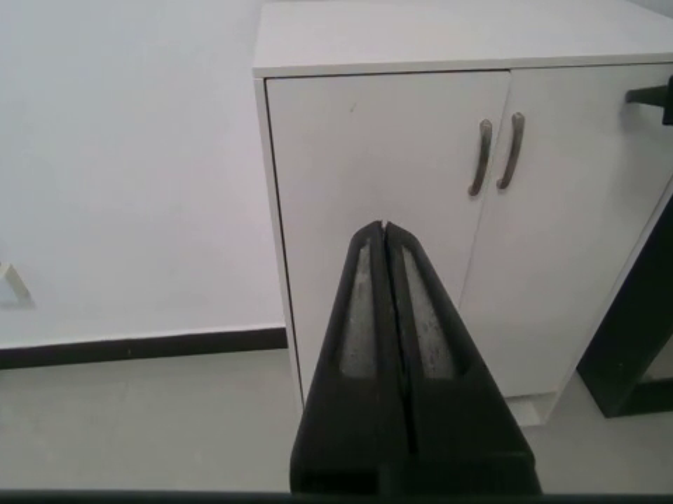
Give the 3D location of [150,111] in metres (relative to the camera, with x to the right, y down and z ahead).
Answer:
(-0.288, -0.218, 0.721)

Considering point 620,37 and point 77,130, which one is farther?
point 77,130

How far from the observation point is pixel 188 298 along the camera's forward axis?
3.218 ft

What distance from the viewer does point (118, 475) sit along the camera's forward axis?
35.13 inches

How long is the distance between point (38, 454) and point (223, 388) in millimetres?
376

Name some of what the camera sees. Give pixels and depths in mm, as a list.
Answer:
- handles [483, 154]: 484 mm

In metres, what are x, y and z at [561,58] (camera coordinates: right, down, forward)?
(0.214, -0.185, 0.435)

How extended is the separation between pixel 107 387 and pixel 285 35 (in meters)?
0.884

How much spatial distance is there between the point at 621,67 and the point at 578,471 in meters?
0.779

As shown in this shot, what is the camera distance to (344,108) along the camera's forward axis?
0.447 metres

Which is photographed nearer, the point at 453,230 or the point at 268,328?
the point at 453,230

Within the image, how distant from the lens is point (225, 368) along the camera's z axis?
1.062 m

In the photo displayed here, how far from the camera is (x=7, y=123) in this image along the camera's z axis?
71.4 cm

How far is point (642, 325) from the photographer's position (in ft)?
2.677

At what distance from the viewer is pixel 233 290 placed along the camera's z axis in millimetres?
978

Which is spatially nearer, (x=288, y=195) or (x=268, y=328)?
(x=288, y=195)

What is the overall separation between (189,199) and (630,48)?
2.217 ft

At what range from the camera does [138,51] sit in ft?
2.182
